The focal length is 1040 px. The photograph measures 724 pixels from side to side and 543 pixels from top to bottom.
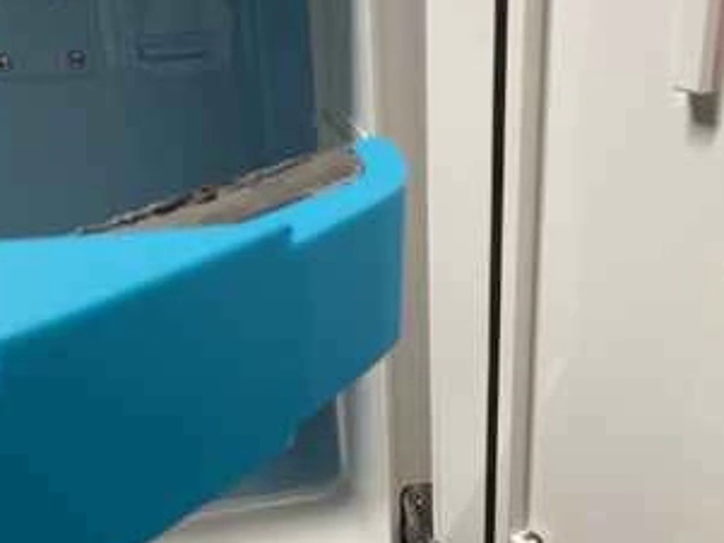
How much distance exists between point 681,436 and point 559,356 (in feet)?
0.136

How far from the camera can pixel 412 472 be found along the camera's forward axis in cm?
34.5

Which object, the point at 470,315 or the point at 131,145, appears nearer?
the point at 470,315

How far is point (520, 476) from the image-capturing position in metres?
0.306

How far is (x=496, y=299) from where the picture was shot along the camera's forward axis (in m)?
0.289

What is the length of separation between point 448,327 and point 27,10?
266mm

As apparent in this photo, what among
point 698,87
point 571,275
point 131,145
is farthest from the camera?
point 131,145

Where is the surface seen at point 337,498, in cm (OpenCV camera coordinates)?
(-0.9, 8.9, 40.6)

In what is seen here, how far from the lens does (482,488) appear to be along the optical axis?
12.57 inches

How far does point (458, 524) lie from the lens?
0.335 m

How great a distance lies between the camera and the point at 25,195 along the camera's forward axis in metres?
0.497

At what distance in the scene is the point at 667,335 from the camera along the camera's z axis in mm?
250

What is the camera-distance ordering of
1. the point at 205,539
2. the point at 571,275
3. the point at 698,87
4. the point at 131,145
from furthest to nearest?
the point at 131,145 > the point at 205,539 > the point at 571,275 > the point at 698,87

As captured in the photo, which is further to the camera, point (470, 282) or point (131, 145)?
point (131, 145)

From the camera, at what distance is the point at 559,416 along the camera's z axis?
0.289m

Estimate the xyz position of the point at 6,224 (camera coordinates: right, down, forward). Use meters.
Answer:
(-0.164, -0.021, 0.501)

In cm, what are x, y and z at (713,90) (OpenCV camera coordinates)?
(7.5, -3.9, 22.4)

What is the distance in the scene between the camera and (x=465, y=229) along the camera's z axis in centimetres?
29.1

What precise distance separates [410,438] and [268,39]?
225mm

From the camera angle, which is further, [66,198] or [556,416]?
[66,198]

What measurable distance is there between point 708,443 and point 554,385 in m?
0.050

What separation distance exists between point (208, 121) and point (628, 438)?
29.3 cm

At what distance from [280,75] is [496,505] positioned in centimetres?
25.1
